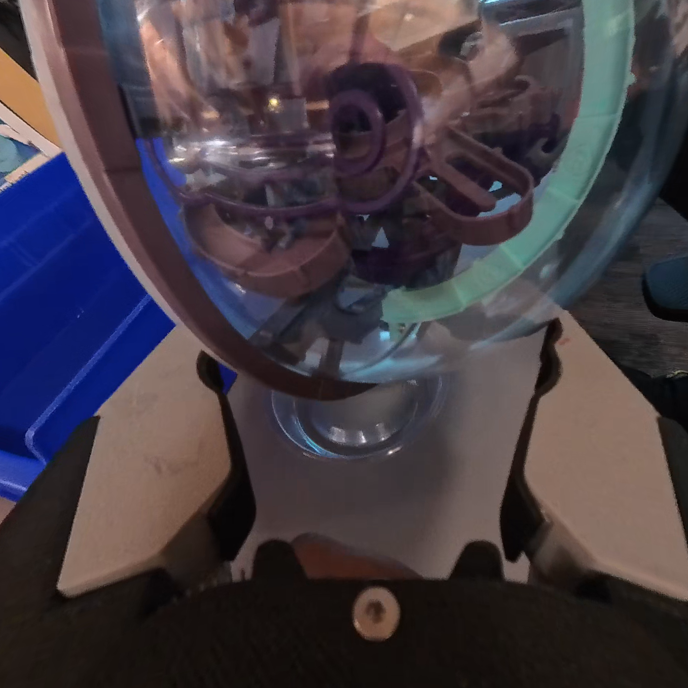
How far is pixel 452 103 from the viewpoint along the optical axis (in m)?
0.070

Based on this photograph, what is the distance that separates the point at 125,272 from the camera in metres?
0.411

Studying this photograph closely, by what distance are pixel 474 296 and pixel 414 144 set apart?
0.115 feet

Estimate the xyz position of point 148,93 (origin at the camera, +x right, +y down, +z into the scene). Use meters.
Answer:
(-0.030, -0.040, 0.066)

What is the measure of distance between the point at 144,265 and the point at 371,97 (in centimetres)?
4.9

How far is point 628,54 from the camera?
0.068m

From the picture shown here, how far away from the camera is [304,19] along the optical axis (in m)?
0.065

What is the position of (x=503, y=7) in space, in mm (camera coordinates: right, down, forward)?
(28, -59, 65)

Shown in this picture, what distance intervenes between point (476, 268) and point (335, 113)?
0.042 meters

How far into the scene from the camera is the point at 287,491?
23.0 cm

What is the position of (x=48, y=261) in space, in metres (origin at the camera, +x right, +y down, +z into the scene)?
(-0.241, -0.070, 0.356)

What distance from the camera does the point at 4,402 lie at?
329mm

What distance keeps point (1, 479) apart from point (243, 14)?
248mm

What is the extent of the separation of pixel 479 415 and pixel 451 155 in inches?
7.25

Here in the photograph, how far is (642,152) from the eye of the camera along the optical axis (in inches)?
3.00

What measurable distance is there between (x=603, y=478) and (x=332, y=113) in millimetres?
81

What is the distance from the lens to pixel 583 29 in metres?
0.066

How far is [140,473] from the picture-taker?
0.251 ft
